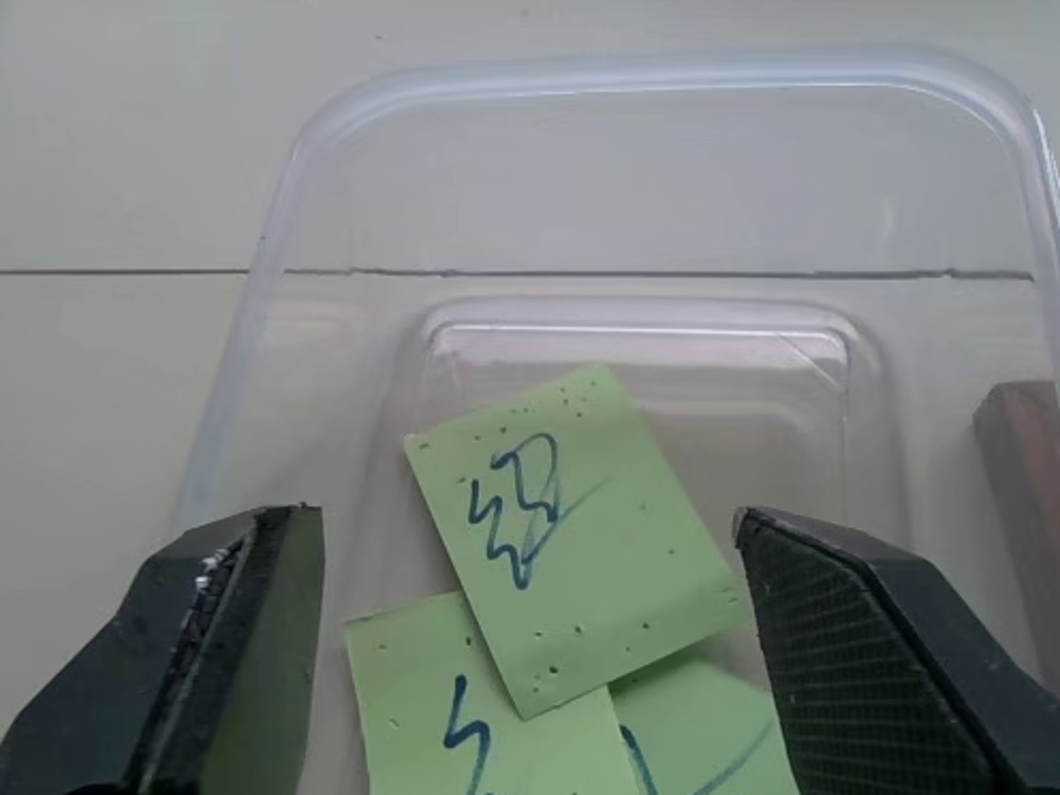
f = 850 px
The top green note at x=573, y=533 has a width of 4.9 centimeters.
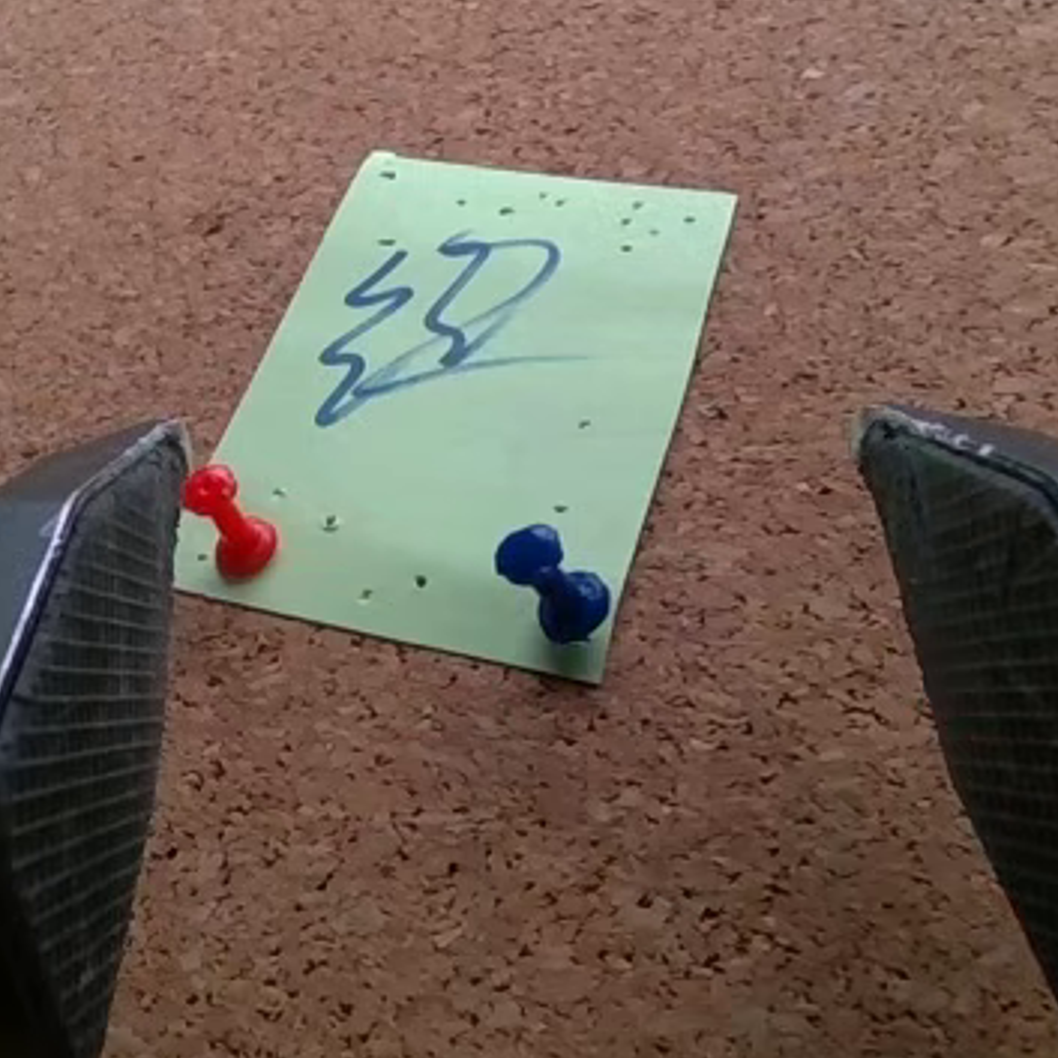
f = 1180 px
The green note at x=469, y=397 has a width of 5.3 centimeters.
